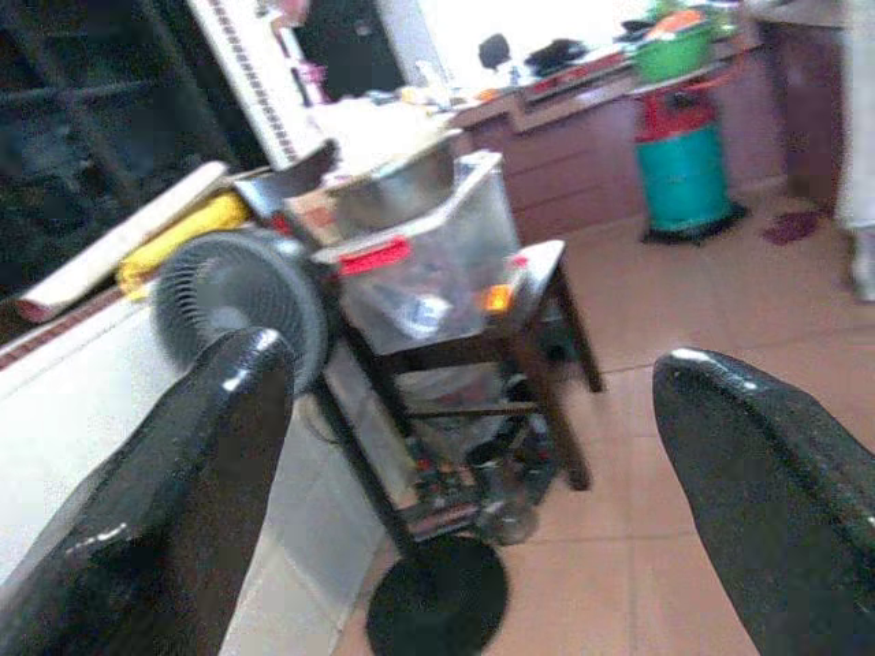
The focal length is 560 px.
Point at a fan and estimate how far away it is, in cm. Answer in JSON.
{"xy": [229, 280], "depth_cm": 73.3}
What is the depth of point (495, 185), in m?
1.194
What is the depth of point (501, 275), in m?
1.154
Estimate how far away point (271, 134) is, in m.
1.198
